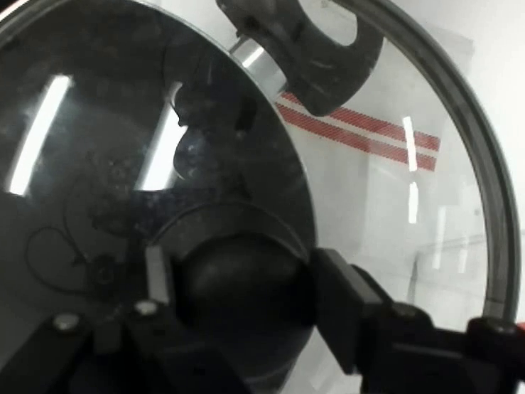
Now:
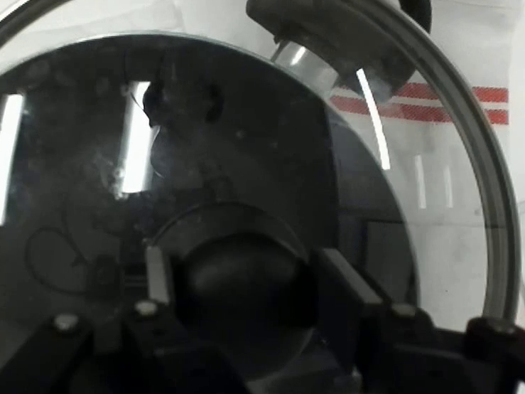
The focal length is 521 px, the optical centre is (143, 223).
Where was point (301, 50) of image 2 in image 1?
[259, 50]
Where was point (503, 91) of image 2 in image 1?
[435, 139]
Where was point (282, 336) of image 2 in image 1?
moved
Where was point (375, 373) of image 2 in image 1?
on the gripper
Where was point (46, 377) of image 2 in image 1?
on the gripper
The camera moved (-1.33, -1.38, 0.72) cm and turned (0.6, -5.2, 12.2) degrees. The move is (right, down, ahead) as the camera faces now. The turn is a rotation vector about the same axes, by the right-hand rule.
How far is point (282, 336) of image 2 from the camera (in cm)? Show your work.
In image 1: it moved, so can't triangulate
Estimated depth ≈ 16.2 cm
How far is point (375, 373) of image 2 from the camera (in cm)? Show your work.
In image 1: it moves with the camera, so can't triangulate
Estimated depth ≈ 12.6 cm
